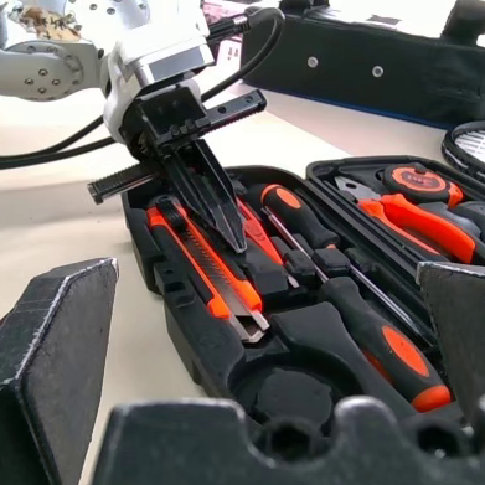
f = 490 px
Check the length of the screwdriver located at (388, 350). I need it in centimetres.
It's about 8.8 cm long.
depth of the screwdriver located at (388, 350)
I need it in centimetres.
It's 23.1 cm away.
